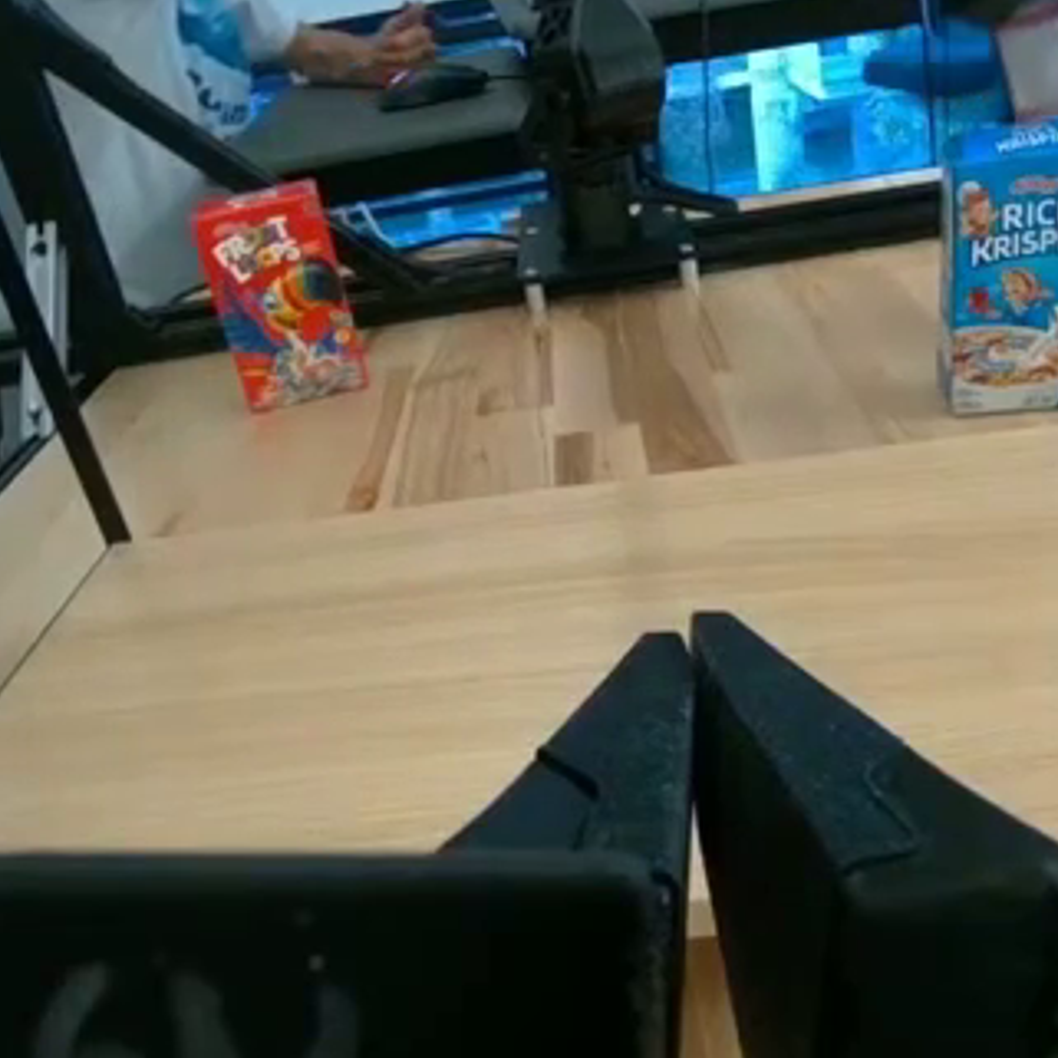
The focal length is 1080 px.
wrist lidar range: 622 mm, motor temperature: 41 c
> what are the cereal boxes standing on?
they're standing on a wooden tabletop.
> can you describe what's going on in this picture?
a black gripper with its fingertips together points out over a light wooden work surface. two cereal boxes, one red and one blue, stand toward the back, with a black mechanical stand between them. behind the table you can see part of a person, a computer mouse and some blue-tinted background.
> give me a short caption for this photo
a gripper's view of two cereal boxes on a wooden table.
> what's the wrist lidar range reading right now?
the wrist lidar range reads 622 mm.
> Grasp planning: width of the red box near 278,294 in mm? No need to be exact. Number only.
74
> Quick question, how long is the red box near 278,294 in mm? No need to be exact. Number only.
122
